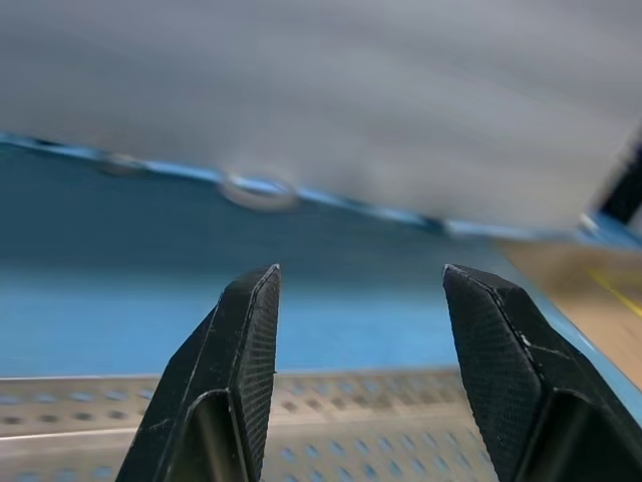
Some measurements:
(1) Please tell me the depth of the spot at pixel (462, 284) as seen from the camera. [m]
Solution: ~0.091 meters
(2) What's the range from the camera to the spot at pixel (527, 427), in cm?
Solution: ~6.3 centimeters
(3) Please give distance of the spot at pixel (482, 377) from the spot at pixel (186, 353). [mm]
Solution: ~58 millimeters
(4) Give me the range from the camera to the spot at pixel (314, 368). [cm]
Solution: ~26.1 centimeters
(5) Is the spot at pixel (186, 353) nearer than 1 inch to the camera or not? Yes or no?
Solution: no
